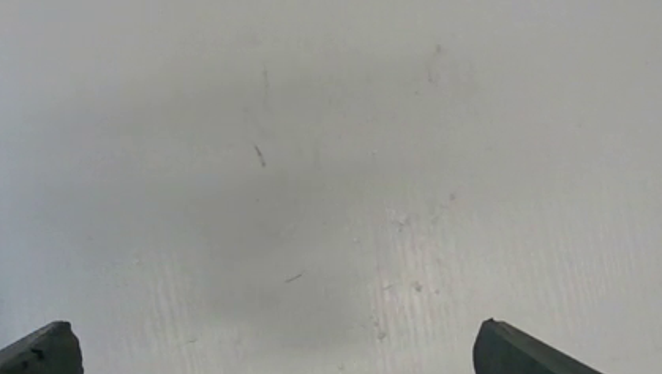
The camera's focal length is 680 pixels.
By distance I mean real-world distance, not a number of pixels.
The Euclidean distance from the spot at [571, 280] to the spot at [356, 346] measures one hundred twenty-one millimetres.
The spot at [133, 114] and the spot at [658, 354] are three hundred twelve millimetres apart.
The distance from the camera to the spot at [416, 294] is three hundred sixty-seven millimetres.
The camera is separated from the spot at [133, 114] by three hundred sixty-six millimetres.
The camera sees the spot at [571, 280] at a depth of three hundred seventy-two millimetres.
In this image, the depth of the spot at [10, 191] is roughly three hundred fifty-eight millimetres.
